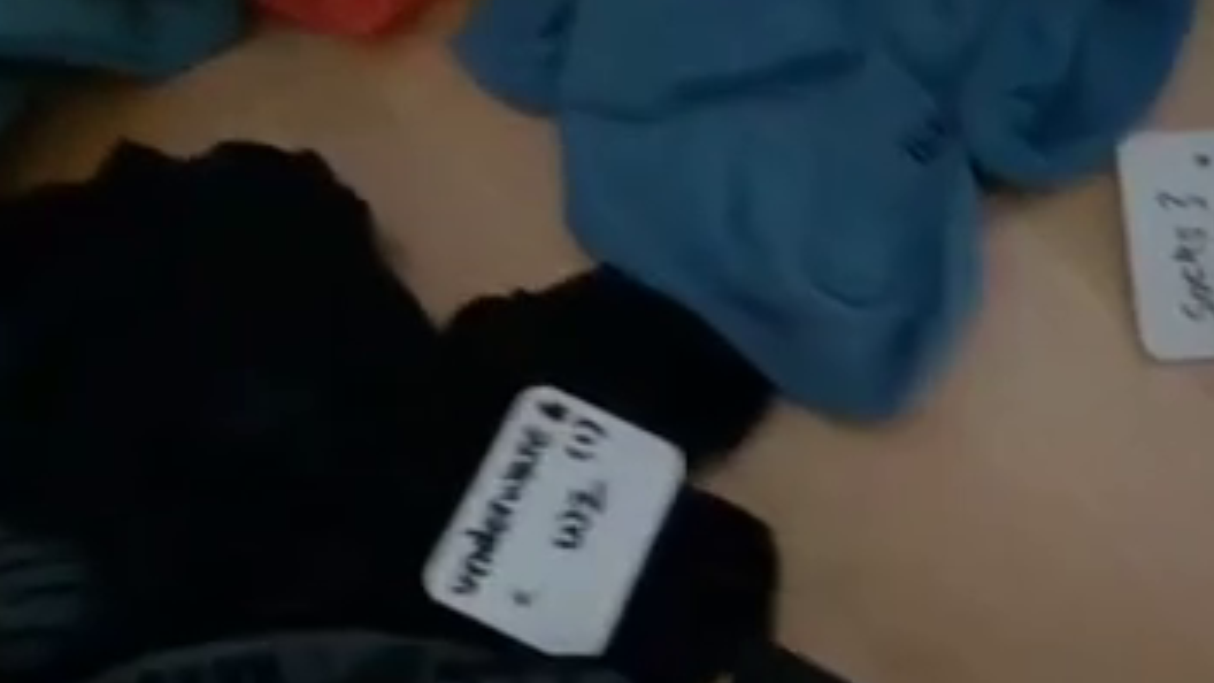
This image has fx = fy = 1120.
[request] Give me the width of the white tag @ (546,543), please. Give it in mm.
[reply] 36
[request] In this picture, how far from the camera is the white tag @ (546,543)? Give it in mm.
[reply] 216
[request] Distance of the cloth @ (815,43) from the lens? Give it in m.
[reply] 0.245
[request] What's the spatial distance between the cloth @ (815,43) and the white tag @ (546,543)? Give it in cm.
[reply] 12.9
